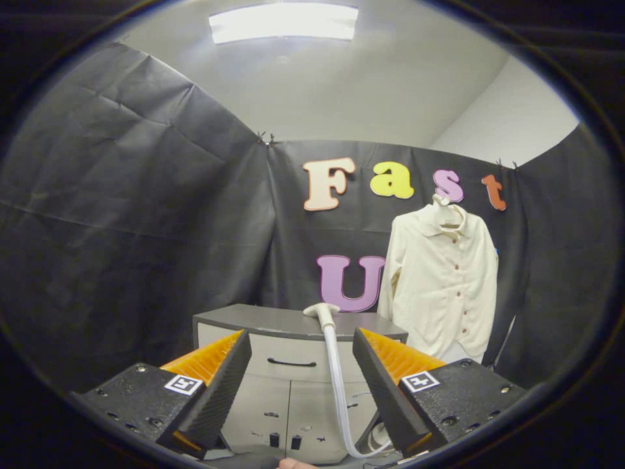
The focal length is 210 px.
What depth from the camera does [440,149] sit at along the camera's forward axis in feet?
7.584

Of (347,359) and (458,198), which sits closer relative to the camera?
(347,359)

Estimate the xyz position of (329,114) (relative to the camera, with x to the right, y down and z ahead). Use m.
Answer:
(0.201, -1.602, 2.106)

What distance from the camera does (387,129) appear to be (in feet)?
7.587

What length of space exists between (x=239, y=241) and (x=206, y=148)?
42.7cm

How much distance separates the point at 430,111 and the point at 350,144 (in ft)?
6.063

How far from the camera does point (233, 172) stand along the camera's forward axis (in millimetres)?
829

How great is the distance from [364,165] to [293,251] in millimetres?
637

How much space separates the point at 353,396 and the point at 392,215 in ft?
2.831

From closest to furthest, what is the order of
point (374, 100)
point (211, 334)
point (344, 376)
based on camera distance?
point (344, 376), point (211, 334), point (374, 100)

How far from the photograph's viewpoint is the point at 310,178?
1051 mm

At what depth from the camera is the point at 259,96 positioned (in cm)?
177.1

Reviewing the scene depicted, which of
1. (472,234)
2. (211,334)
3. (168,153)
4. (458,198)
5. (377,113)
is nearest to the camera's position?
(211,334)

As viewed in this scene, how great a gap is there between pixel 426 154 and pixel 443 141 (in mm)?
1843

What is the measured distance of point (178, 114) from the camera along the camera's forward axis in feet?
1.612

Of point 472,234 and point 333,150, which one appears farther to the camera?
point 333,150

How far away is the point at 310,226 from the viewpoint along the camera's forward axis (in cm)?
99.0

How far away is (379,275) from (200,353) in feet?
2.872

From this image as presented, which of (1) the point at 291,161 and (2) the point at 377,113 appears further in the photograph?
(2) the point at 377,113

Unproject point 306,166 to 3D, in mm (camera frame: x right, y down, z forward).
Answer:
(-27, -411, 1071)

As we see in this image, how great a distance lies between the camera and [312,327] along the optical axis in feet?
1.537

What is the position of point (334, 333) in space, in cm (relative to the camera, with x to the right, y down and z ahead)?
(4.7, 22.8, 38.5)

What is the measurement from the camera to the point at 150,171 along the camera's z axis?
16.69 inches
